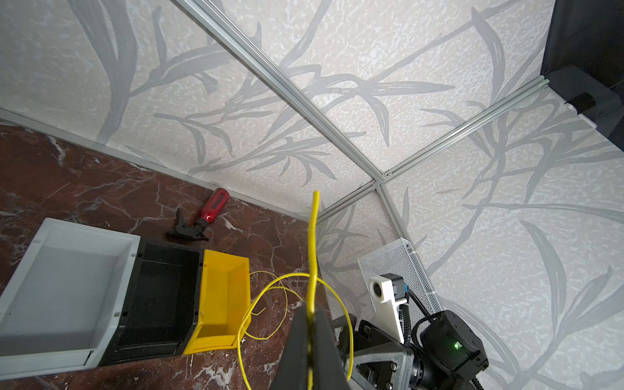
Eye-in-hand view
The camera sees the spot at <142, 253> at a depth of 39.3 cm.
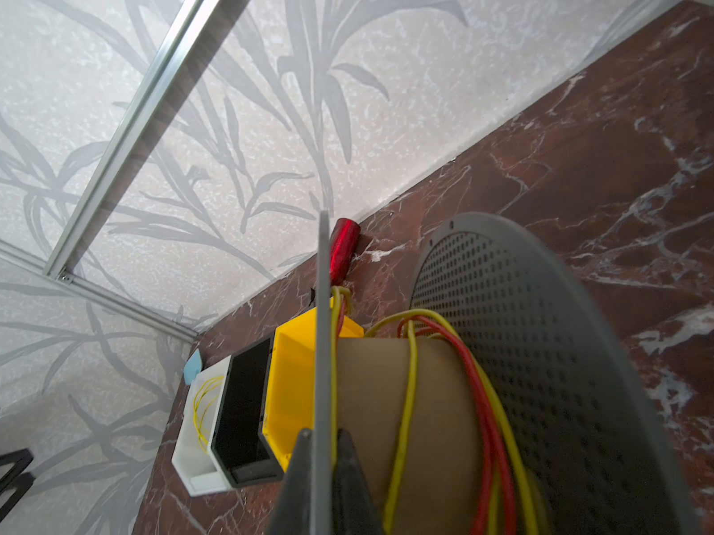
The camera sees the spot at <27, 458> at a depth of 28.3 cm.
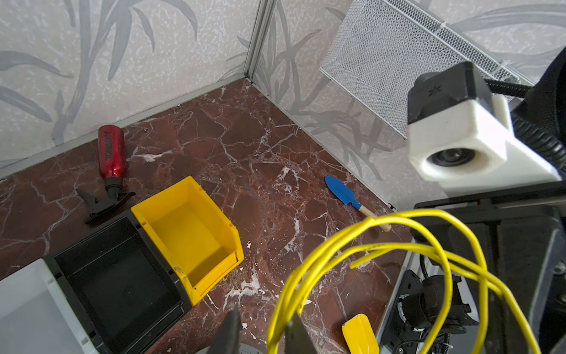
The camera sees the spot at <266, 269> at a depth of 49.2 cm.
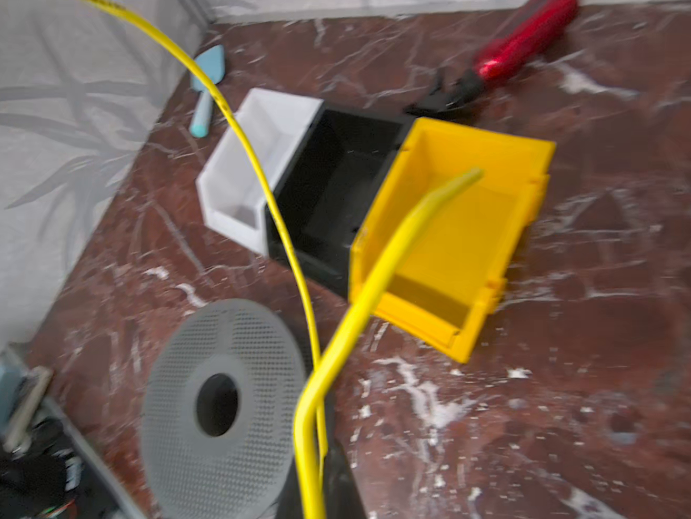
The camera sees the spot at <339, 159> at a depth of 46.3 cm.
